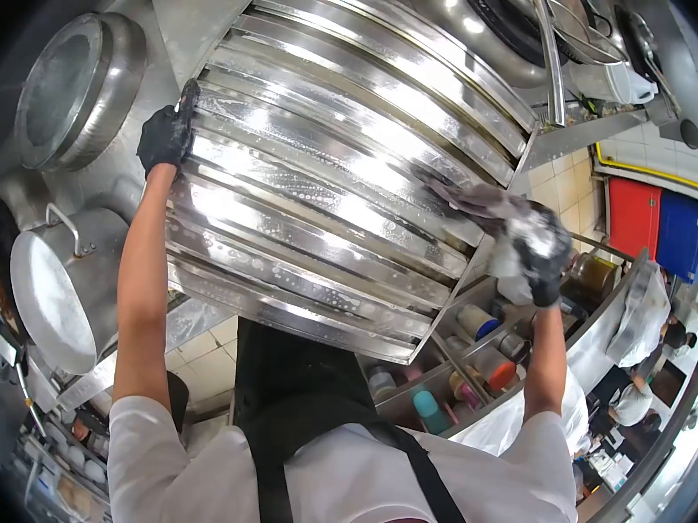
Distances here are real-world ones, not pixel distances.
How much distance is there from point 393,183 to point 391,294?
0.21 meters

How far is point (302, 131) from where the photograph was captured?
376 millimetres

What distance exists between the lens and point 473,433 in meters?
0.68

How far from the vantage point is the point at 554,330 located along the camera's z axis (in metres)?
0.30

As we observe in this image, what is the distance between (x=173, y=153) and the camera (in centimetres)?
30.6

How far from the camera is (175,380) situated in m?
1.39

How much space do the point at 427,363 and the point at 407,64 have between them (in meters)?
1.61

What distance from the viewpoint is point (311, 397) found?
46.5cm

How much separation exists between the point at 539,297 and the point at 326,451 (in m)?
0.33

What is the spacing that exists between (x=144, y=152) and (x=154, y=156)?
0.121 feet

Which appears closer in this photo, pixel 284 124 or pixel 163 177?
pixel 163 177

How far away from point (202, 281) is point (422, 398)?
38.58 inches

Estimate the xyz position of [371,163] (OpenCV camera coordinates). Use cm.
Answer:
(3.6, -15.9, 41.4)

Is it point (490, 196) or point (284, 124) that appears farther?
point (284, 124)

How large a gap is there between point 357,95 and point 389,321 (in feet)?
1.39

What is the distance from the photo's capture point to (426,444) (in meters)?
0.26

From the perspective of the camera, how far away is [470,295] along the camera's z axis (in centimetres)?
147.3

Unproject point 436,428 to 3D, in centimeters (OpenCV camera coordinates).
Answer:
(33.8, 65.2, 85.9)

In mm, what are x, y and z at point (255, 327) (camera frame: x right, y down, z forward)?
(-233, 163, 623)

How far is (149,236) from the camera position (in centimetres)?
26.4
